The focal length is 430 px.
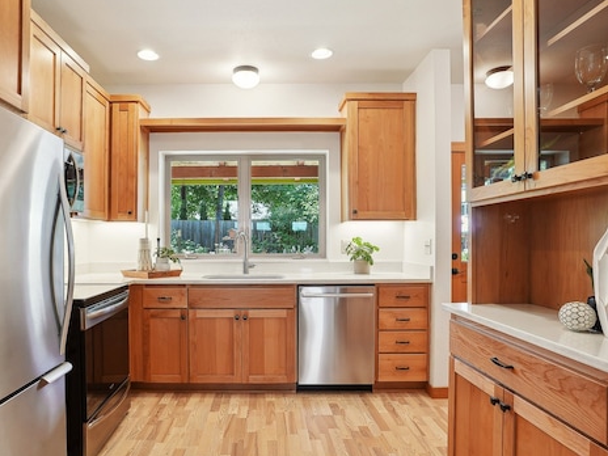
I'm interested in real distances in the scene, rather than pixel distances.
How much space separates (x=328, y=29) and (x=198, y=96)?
1.48m

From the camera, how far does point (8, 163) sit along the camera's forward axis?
1368 mm

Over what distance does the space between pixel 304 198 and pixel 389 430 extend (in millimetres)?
2173

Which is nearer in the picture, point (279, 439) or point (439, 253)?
point (279, 439)

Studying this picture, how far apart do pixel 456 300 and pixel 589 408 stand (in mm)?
3005

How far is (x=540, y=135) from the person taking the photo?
163 centimetres

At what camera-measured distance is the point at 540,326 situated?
158 centimetres

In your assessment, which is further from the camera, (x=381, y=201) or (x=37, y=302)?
(x=381, y=201)

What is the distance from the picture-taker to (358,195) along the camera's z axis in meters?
3.69

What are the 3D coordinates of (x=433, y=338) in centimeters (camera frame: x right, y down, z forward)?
(99, 86, 344)

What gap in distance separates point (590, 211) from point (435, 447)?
154 centimetres

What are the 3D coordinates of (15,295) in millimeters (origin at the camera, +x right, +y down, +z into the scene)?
(-980, 228, 1375)

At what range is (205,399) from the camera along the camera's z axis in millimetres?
3185

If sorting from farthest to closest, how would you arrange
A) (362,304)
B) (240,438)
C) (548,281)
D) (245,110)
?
(245,110), (362,304), (240,438), (548,281)

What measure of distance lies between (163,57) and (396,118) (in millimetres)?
1950

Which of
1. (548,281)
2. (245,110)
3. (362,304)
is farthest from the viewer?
(245,110)

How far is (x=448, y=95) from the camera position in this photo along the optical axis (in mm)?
3450

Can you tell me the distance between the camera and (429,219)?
3.52 meters

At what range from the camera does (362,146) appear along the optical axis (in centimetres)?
370

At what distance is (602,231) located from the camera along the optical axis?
175 centimetres

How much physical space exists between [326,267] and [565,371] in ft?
9.13

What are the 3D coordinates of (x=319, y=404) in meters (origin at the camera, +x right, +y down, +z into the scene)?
(0.10, 1.29, 3.14)

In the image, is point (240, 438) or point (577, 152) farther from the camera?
point (240, 438)
